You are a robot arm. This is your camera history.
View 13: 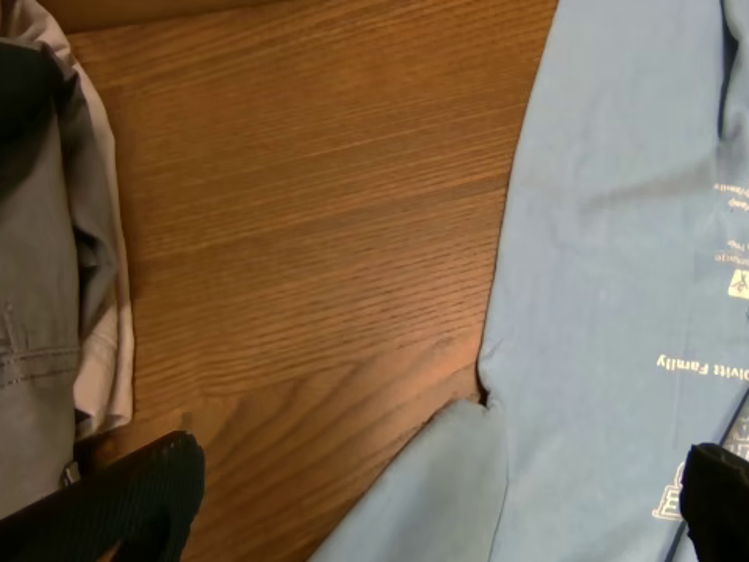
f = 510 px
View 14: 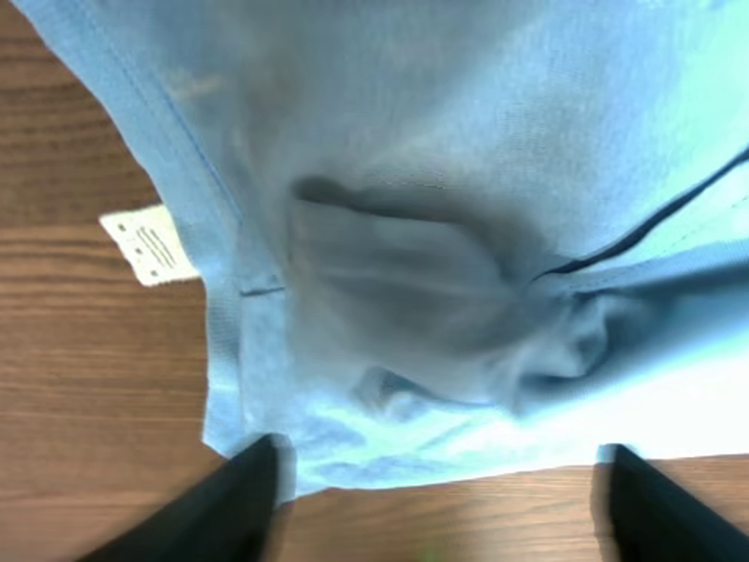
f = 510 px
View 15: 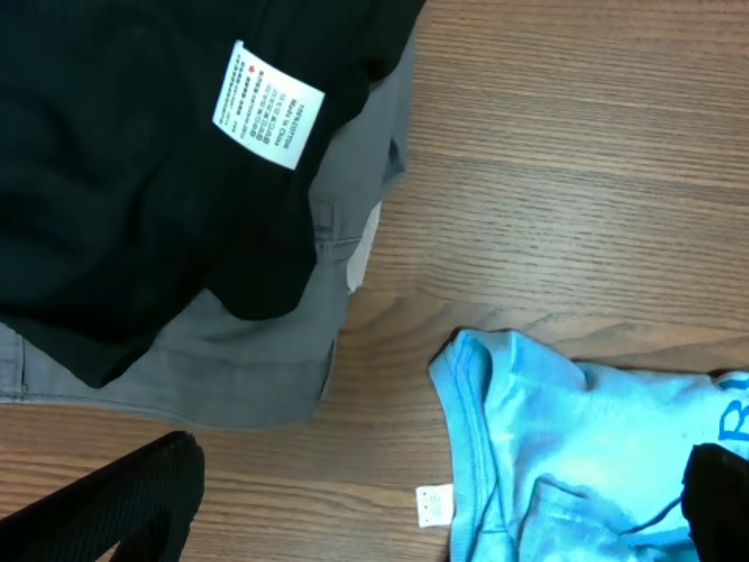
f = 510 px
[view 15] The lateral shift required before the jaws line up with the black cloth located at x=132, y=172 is 10.5 cm left.
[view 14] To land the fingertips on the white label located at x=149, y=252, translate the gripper 9.2 cm left, 1.2 cm up and 7.4 cm forward.
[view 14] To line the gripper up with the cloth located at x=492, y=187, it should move 1.3 cm right and 3.6 cm up.
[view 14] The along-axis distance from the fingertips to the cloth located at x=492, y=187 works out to 6.0 cm.
